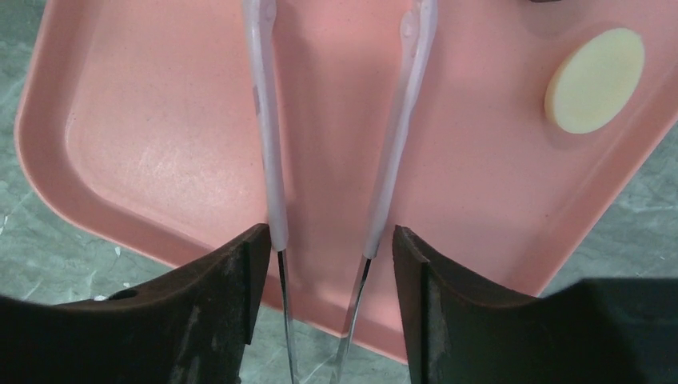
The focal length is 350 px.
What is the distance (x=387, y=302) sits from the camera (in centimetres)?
16.9

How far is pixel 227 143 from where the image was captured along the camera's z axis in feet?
0.47

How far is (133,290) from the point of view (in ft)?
0.27

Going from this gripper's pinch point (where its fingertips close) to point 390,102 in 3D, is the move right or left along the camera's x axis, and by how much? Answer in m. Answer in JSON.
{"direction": "right", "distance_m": 0.024}

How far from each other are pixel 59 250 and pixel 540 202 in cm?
21.7

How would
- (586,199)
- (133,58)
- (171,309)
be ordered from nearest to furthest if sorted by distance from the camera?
1. (171,309)
2. (133,58)
3. (586,199)

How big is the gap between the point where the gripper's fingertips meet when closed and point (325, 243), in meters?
0.01

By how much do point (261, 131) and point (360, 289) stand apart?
0.09 m

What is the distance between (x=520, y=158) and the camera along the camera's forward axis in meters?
0.15

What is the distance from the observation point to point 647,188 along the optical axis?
0.523ft

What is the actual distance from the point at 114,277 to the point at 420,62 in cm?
16.5

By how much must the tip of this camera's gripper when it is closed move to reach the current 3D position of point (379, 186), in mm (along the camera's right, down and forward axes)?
(20, -20, 1)

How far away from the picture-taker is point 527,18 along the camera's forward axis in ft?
0.43

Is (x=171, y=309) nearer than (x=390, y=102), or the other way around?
(x=171, y=309)

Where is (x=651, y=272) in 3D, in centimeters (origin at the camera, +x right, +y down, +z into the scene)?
(15.5, 4.1, 17.3)

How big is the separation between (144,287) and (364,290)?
0.10 m

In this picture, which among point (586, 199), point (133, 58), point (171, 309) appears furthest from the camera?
point (586, 199)

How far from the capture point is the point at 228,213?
0.15 metres

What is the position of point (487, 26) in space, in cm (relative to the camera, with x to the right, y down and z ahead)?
(5.5, -6.3, 13.3)

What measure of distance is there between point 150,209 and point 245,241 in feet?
0.19

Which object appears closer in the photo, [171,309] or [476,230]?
[171,309]

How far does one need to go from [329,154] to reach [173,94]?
66 millimetres

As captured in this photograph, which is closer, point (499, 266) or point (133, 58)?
point (133, 58)

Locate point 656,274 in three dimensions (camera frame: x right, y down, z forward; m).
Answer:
(0.158, 0.042, 0.174)

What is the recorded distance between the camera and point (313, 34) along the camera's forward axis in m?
0.13

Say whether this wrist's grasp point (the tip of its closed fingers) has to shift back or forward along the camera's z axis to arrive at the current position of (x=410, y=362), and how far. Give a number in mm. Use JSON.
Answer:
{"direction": "back", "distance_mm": 40}

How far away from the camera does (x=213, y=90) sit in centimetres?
13.6
